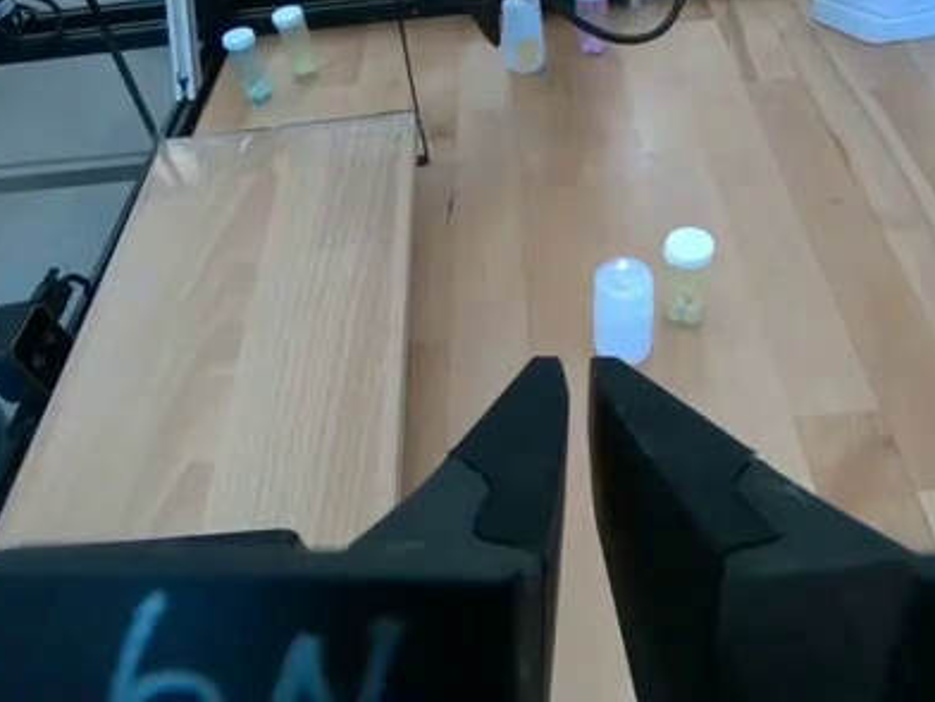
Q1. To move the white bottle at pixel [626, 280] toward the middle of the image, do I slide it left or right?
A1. left

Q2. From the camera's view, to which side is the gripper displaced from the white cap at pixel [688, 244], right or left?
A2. left

